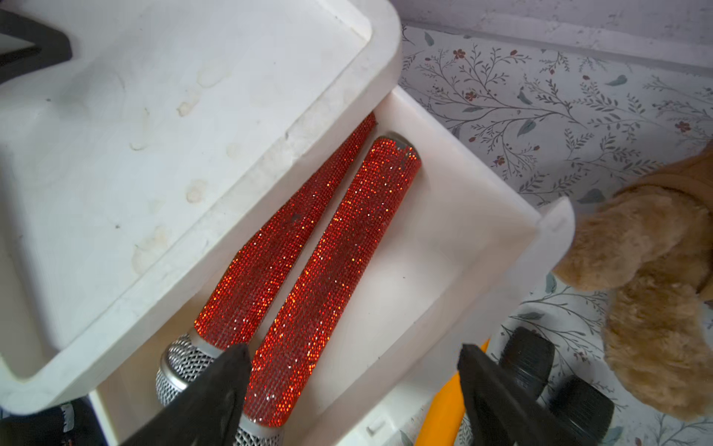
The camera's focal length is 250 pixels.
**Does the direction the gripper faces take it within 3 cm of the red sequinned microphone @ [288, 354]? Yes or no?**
No.

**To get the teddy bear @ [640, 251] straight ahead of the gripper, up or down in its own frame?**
Down.

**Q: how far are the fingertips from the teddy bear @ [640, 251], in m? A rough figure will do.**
0.26 m.

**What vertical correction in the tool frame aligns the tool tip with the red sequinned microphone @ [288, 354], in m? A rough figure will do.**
0.04 m down.

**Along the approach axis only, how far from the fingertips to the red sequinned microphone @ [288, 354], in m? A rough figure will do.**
0.03 m.

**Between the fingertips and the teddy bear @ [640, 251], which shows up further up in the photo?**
The teddy bear @ [640, 251].

